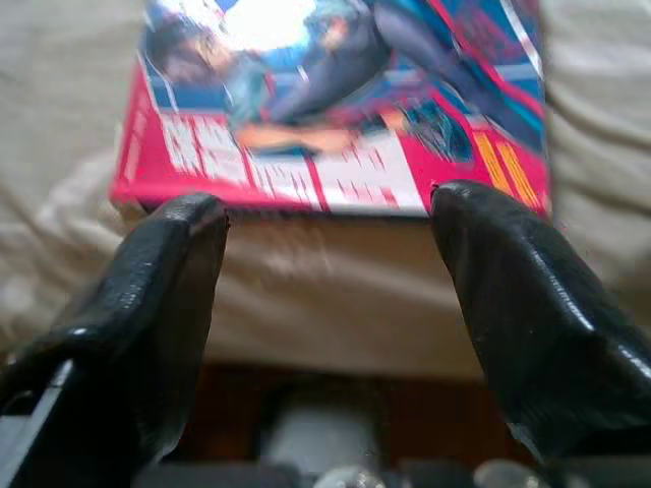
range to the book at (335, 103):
20 cm
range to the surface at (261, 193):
19 cm
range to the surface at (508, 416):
7 cm
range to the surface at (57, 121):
23 cm
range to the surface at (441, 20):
20 cm
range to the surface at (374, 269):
18 cm
